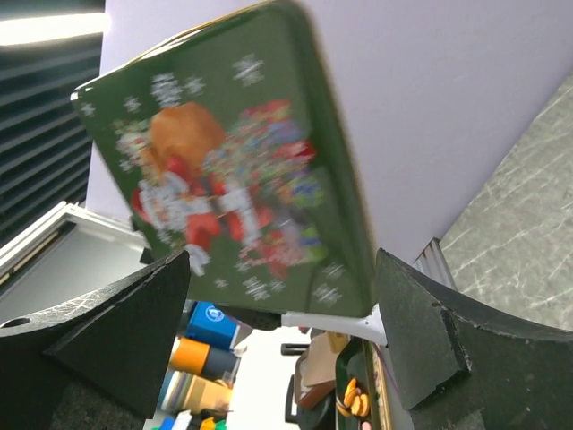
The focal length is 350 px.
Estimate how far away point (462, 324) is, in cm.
7.2
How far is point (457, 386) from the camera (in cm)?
7.3
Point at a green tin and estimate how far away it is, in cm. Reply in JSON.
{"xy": [216, 130], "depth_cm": 18.0}
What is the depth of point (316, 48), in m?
0.149
